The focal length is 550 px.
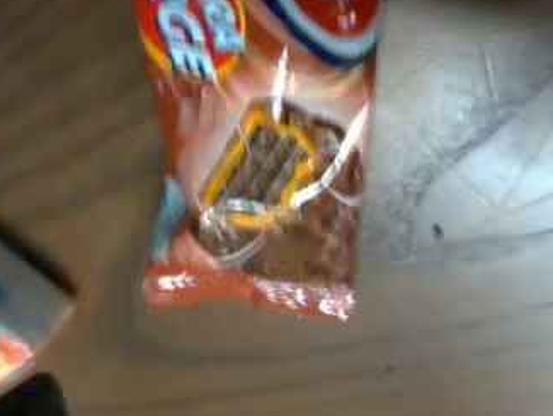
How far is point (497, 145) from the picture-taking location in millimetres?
115

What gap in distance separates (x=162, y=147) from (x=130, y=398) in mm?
112

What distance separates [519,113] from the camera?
0.359 ft

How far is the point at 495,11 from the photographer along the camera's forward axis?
0.326 feet

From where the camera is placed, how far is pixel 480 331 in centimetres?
14.6

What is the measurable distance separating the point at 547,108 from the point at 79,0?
9.9 cm

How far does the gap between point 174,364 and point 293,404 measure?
0.138 ft

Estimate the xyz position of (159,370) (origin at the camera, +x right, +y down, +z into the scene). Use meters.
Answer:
(-0.040, 0.055, 0.189)

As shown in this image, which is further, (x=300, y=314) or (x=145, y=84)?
(x=300, y=314)

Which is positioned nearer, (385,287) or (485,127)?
(485,127)

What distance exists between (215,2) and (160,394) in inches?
5.86

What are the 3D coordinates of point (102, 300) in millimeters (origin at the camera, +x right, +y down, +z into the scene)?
(-53, 29, 174)

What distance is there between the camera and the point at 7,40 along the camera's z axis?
0.416 ft

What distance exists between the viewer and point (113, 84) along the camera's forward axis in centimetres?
12.7

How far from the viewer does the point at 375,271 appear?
14.2 centimetres

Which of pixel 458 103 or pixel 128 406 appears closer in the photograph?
pixel 458 103

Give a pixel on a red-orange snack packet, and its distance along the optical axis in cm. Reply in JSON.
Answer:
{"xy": [259, 111], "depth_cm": 10.2}

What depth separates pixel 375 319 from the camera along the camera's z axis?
15.2 centimetres
